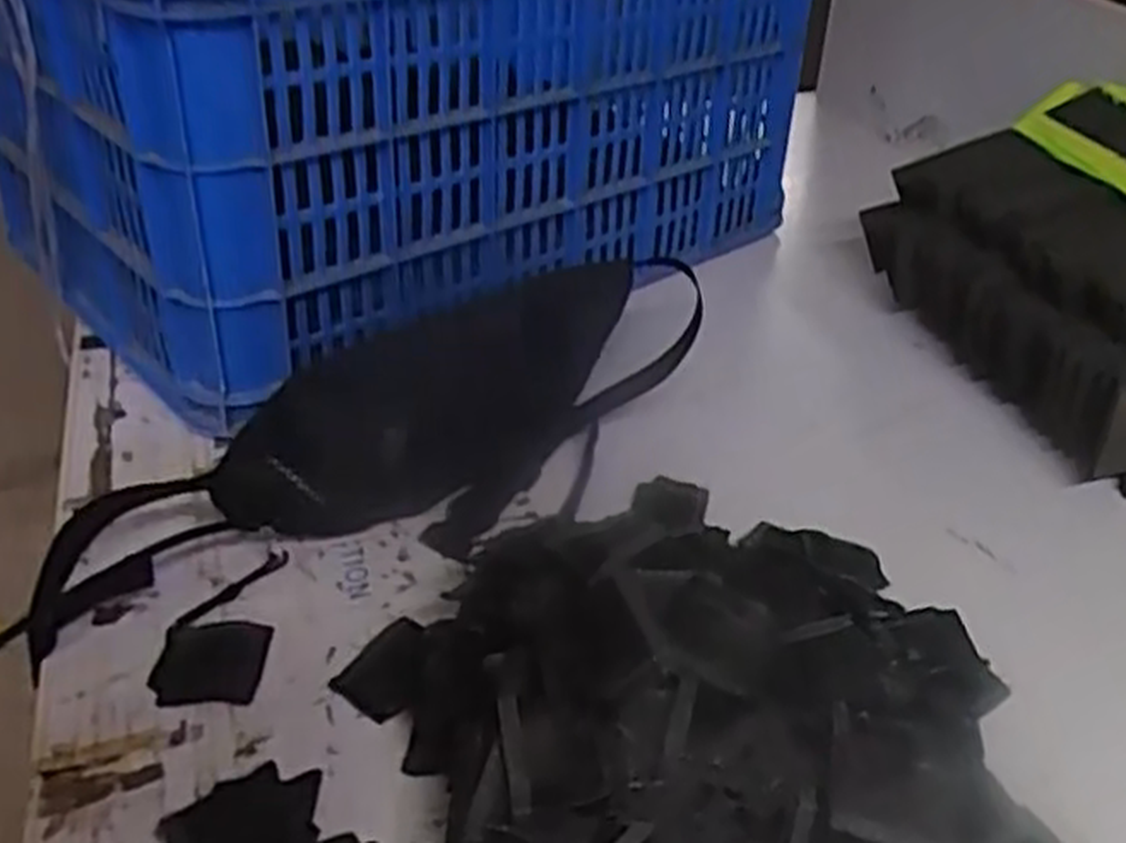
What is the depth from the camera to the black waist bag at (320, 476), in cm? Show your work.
Edges: (39, 578), (695, 340)
Actual span parallel to the image plane ~ 41.7 cm
Span in the image = sqrt((695 - 39)**2 + (578 - 340)**2) = 698 px
Focal length ~ 1070 px
Distance = focal length * actual span / span in the image = 1070 * 41.7 / 698 = 63.9 cm
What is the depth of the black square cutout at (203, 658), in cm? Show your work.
Edges: (155, 663), (265, 663)
Actual span parallel to the image plane ~ 5.6 cm
Span in the image = 265 - 155 = 110 px
Distance = focal length * actual span / span in the image = 1070 * 5.6 / 110 = 54.5 cm
